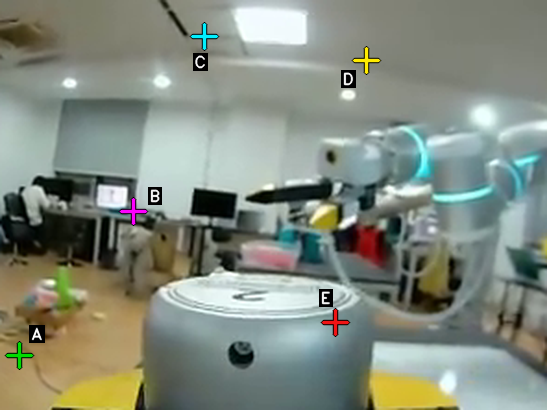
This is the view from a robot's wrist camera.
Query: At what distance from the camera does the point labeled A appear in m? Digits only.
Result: 1.81
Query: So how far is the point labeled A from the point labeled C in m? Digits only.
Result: 3.14
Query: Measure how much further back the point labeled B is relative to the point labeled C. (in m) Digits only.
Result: 1.36
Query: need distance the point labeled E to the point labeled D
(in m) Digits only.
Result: 4.05
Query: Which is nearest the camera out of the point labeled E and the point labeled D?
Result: point labeled E
